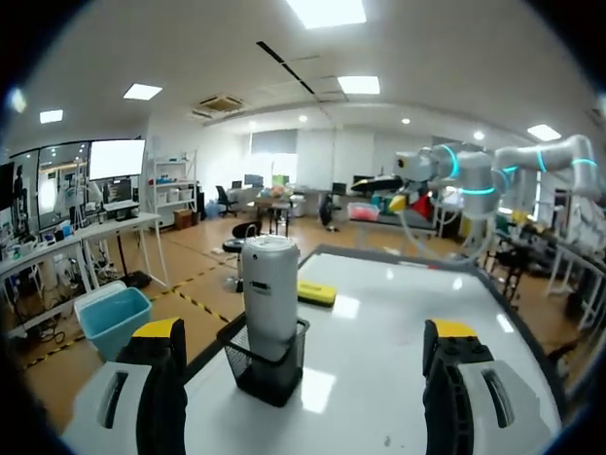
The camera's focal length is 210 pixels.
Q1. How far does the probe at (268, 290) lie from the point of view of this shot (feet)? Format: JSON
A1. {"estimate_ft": 0.5}

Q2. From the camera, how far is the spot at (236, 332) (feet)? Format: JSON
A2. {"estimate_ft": 0.6}

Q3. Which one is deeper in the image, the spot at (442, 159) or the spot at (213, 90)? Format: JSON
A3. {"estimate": "spot at (213, 90)"}

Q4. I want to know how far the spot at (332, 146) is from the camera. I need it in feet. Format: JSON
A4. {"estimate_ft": 15.6}

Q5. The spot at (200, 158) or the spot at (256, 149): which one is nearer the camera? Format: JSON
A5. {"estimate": "spot at (200, 158)"}

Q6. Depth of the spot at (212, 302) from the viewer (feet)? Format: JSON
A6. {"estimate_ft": 5.3}

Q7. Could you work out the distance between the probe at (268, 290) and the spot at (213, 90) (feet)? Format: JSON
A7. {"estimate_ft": 12.6}

